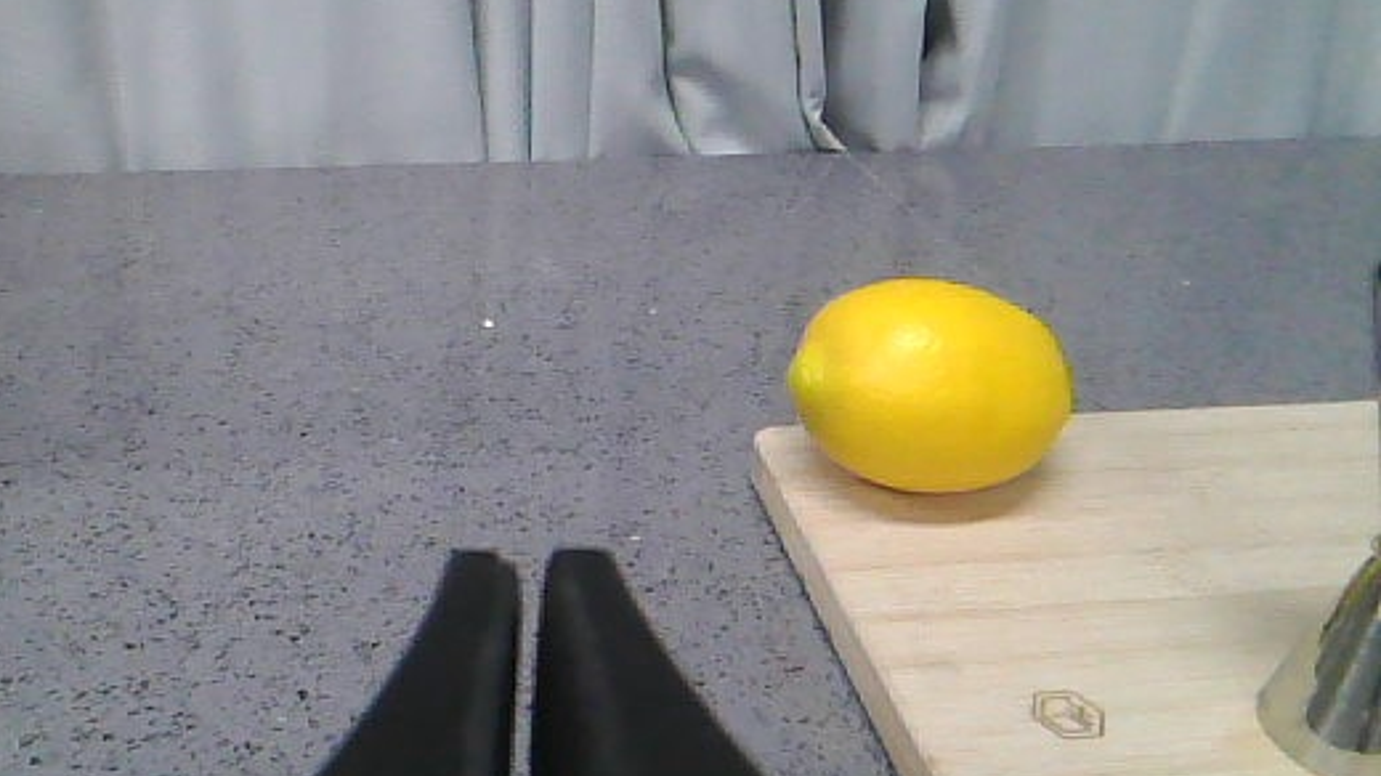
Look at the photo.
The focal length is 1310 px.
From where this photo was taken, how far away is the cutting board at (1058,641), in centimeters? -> Close to 34.4 centimeters.
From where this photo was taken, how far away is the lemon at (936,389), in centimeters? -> Close to 36.8 centimeters.
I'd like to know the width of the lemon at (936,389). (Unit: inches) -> Approximately 3.2 inches.
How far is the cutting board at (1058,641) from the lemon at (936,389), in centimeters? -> ~7.2 centimeters
